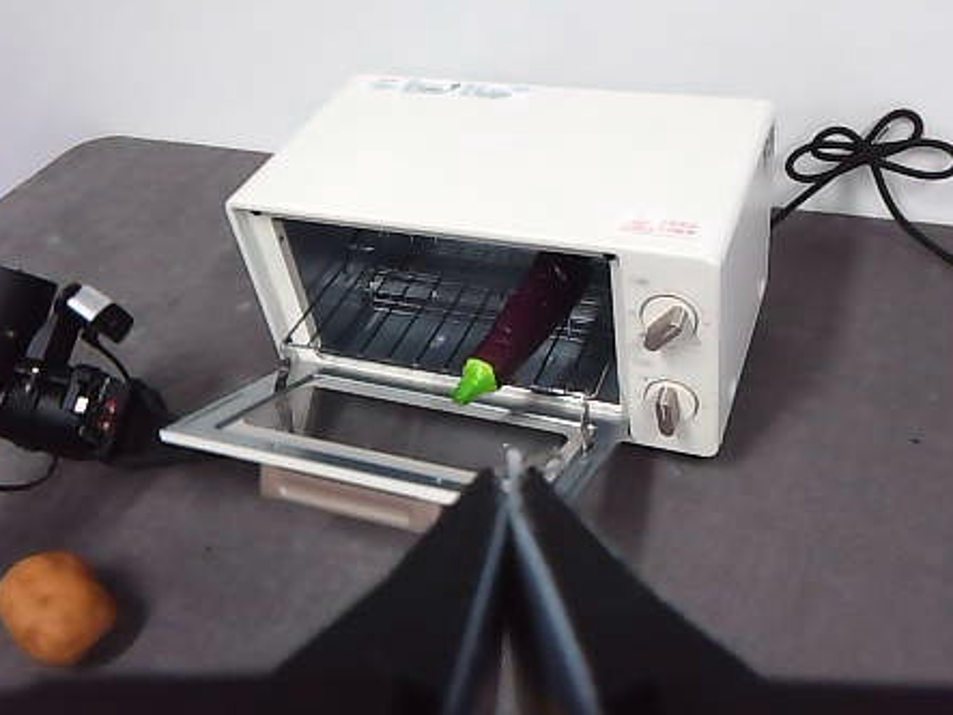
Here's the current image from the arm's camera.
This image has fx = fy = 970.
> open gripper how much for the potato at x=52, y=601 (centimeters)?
8 cm
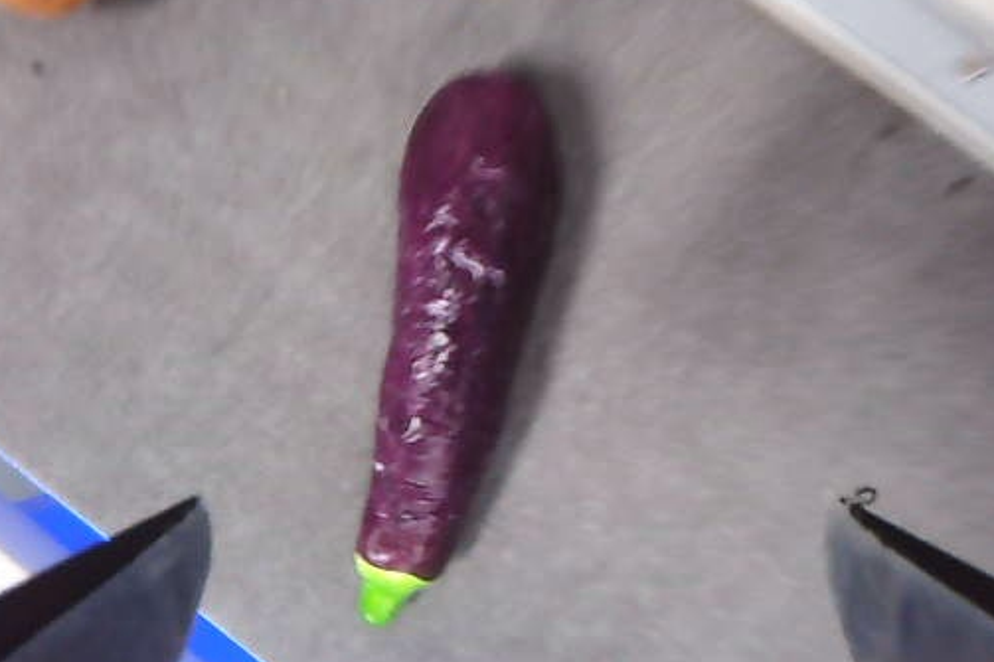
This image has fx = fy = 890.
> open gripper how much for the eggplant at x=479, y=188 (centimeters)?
4 cm
